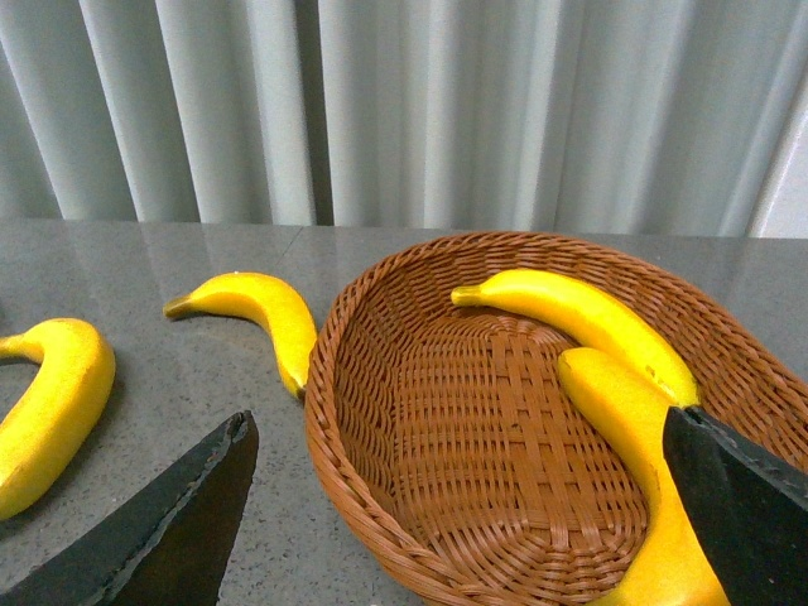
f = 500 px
Q1. tool tip to the basket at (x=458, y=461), in tool frame
[A] 0.8 inches right, 5.7 inches up, 4.9 inches forward
[B] 0.8 inches right, 5.7 inches down, 4.9 inches forward
[C] 0.8 inches left, 5.7 inches down, 4.9 inches forward
[D] 0.8 inches left, 5.7 inches up, 4.9 inches forward
A1. [B] 0.8 inches right, 5.7 inches down, 4.9 inches forward

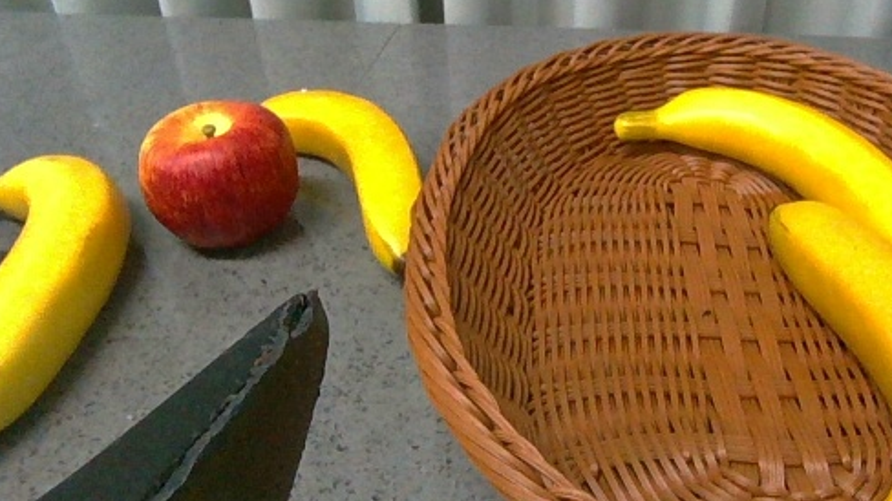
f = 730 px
Q2. tool tip to the basket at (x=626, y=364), in tool frame
[A] 1.0 inches left, 5.7 inches down, 4.9 inches forward
[B] 1.0 inches right, 5.7 inches up, 4.9 inches forward
[C] 1.0 inches right, 5.7 inches down, 4.9 inches forward
[D] 1.0 inches left, 5.7 inches up, 4.9 inches forward
A2. [C] 1.0 inches right, 5.7 inches down, 4.9 inches forward

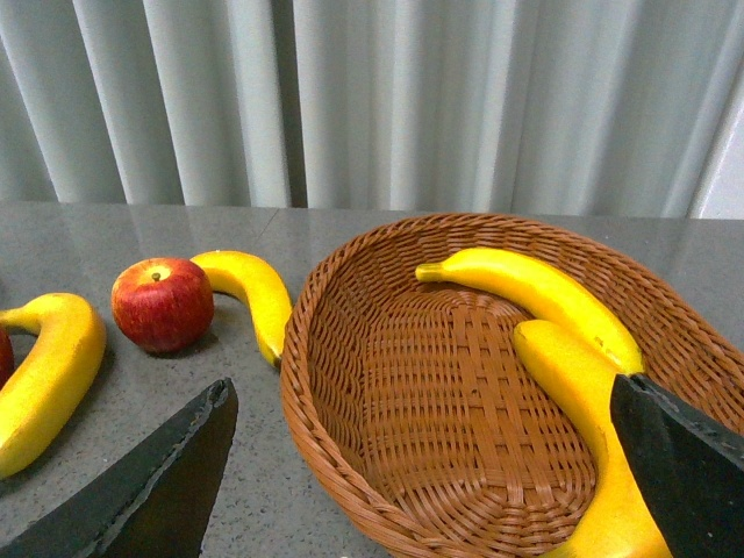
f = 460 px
Q3. tool tip to the banana at (x=40, y=398), in tool frame
[A] 8.1 inches left, 4.9 inches down, 4.9 inches forward
[B] 8.1 inches left, 4.9 inches up, 4.9 inches forward
[C] 8.1 inches right, 4.9 inches down, 4.9 inches forward
[D] 8.1 inches right, 4.9 inches up, 4.9 inches forward
A3. [A] 8.1 inches left, 4.9 inches down, 4.9 inches forward

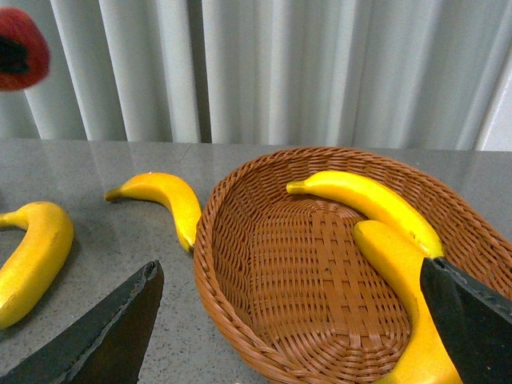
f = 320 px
Q4. tool tip to the basket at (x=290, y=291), in tool frame
[A] 0.8 inches left, 5.7 inches down, 4.9 inches forward
[B] 0.8 inches left, 5.7 inches up, 4.9 inches forward
[C] 0.8 inches right, 5.7 inches down, 4.9 inches forward
[D] 0.8 inches right, 5.7 inches up, 4.9 inches forward
A4. [C] 0.8 inches right, 5.7 inches down, 4.9 inches forward

